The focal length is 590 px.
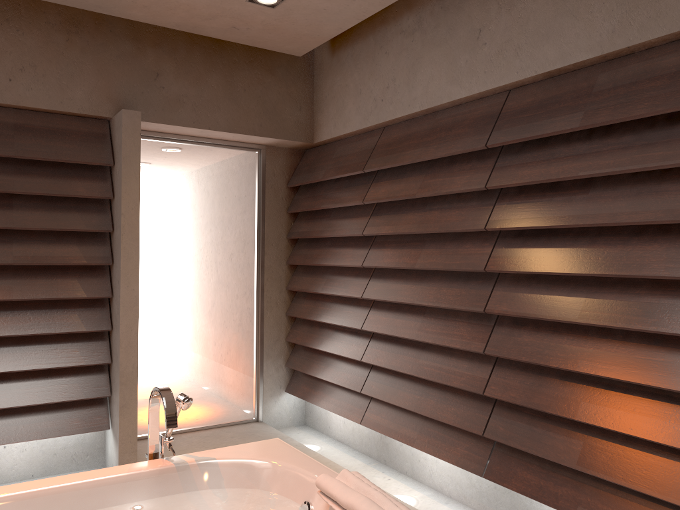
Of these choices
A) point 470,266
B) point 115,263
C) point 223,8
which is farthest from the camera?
point 115,263

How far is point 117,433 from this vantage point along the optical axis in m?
3.25

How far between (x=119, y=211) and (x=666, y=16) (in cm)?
272

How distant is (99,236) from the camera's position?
342 centimetres

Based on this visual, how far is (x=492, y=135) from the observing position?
8.85ft

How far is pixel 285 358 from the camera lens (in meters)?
4.35

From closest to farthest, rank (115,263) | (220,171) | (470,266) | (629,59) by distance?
1. (629,59)
2. (470,266)
3. (115,263)
4. (220,171)

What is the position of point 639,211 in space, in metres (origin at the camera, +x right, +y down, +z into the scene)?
(1.07, -0.16, 2.10)

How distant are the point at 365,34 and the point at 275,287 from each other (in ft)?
6.06

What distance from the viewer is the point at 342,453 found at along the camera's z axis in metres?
3.79

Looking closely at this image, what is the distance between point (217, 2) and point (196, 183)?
4.35 feet

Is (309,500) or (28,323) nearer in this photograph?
(309,500)

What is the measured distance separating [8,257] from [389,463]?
2.44 meters

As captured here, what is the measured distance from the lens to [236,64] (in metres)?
3.86

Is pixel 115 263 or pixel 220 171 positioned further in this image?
pixel 220 171

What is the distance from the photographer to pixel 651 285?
6.98ft

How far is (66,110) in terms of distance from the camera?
3.31 meters

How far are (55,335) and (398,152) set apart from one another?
7.15 feet

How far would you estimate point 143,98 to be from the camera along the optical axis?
3.55 meters

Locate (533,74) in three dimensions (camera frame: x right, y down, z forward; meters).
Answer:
(0.84, -0.79, 2.57)

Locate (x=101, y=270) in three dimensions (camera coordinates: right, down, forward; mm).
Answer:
(-1388, 91, 3423)

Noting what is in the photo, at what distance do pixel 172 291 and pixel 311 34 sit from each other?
6.13ft

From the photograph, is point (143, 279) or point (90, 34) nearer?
point (90, 34)
